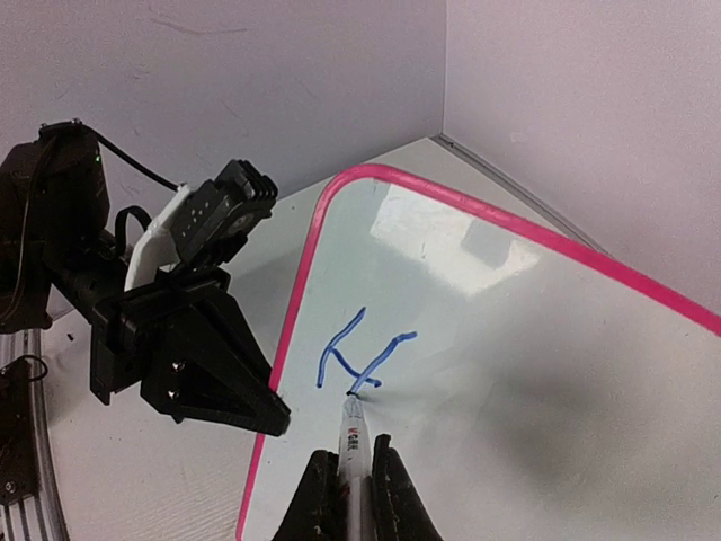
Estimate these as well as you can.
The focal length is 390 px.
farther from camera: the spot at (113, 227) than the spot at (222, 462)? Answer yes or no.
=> Yes.
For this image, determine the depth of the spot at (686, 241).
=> 0.344m.
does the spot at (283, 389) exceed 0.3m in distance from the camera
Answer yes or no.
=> No.
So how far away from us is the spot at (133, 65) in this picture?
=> 0.349m.
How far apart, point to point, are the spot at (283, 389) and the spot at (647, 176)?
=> 0.457m.
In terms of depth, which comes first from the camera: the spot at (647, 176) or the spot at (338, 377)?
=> The spot at (338, 377).
